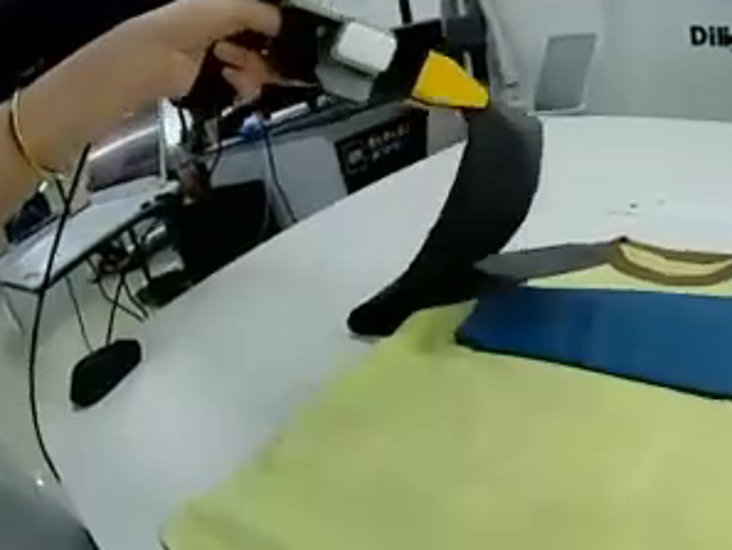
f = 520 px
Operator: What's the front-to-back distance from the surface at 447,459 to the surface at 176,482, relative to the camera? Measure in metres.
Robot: 0.059 m
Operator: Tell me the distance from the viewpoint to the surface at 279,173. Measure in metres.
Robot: 2.509 m
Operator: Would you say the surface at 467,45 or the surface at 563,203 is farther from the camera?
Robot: the surface at 467,45
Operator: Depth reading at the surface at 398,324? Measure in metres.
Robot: 0.422 m
